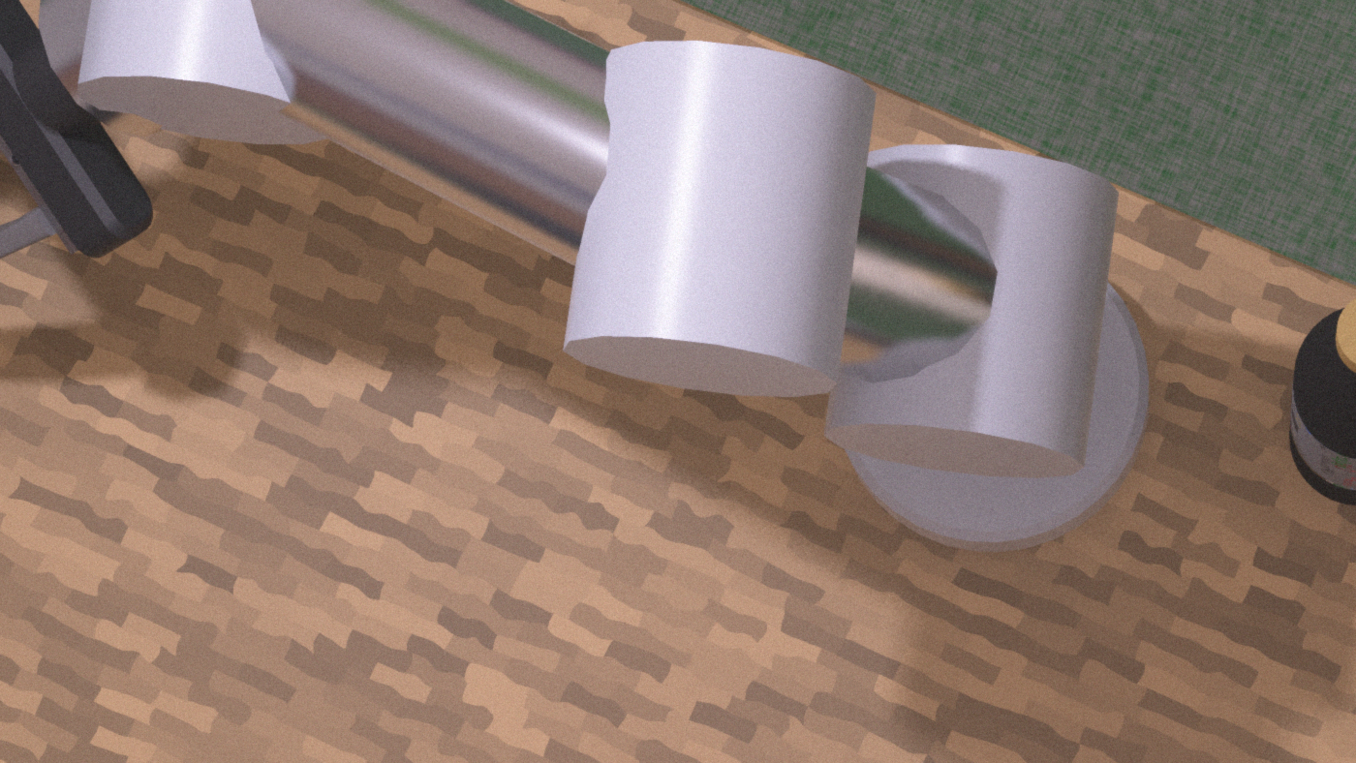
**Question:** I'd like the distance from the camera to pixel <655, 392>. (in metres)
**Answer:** approximately 2.1 meters

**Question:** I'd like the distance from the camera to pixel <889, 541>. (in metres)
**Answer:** approximately 2.1 meters

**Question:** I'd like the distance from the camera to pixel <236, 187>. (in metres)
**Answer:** approximately 2.2 meters

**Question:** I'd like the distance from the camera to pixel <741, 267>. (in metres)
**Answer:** approximately 1.8 meters

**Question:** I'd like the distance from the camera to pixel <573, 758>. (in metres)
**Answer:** approximately 2.1 meters

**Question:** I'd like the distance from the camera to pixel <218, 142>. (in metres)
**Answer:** approximately 2.2 meters

